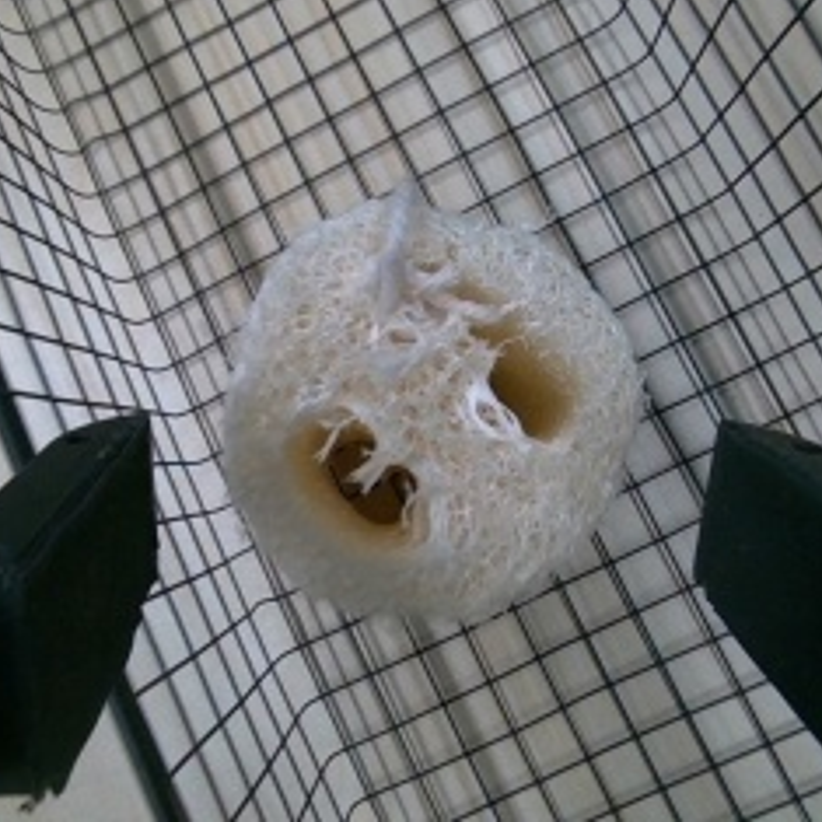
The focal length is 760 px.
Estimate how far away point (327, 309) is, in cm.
10.7
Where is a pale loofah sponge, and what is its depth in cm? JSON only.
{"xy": [431, 407], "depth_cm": 10.8}
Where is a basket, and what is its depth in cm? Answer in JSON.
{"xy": [715, 131], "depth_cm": 18.3}
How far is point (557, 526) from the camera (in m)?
0.11
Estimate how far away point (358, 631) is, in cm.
18.9
